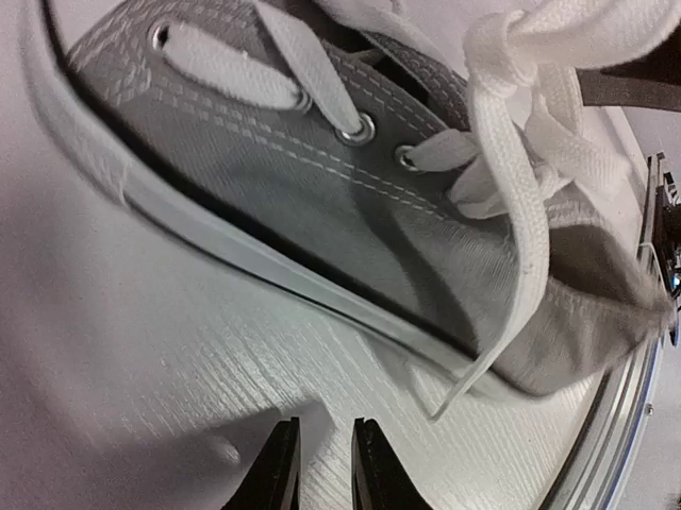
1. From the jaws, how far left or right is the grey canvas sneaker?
Roughly 0.4 inches to the left for the grey canvas sneaker.
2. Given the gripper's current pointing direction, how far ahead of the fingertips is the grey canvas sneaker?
0.9 inches forward.
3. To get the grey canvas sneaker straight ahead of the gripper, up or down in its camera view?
The gripper should go up.
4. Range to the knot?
That's 2.3 inches.
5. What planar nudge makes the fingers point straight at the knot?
Jog 1.2 inches to the right and 3.7 inches up.
